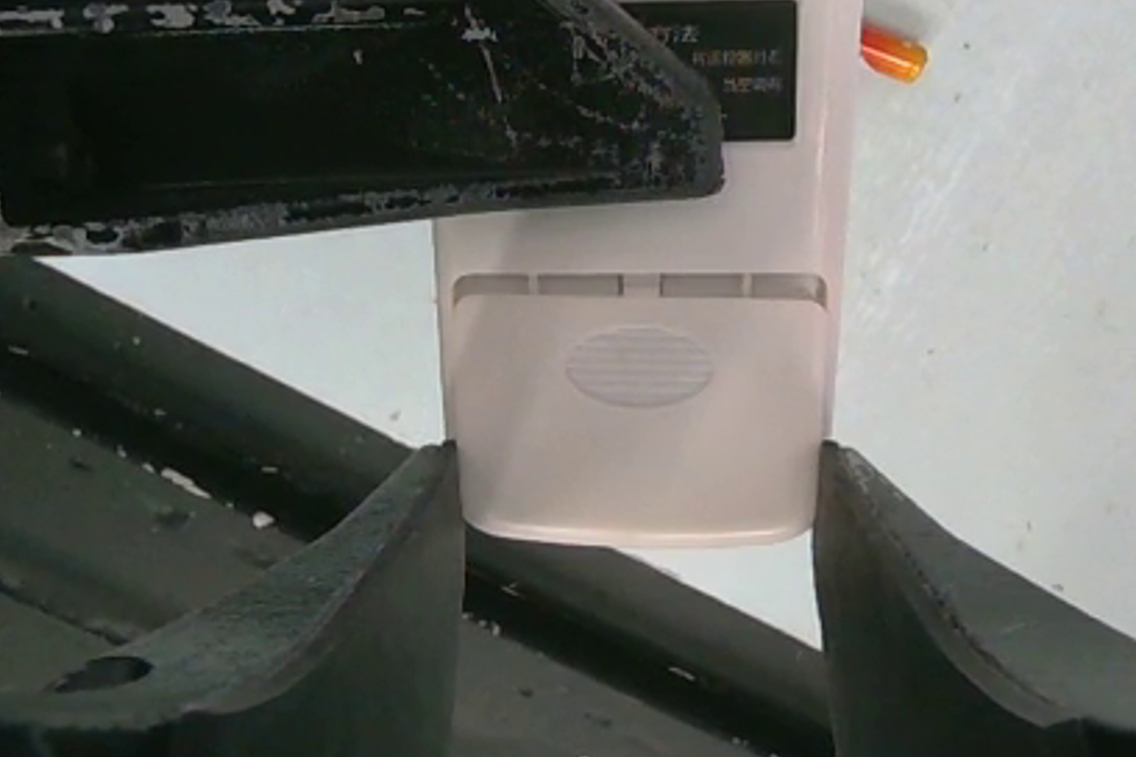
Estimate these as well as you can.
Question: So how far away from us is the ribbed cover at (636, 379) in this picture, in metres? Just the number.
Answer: 0.14

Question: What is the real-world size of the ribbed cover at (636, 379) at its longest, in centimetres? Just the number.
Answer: 2

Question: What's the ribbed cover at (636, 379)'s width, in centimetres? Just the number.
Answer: 1

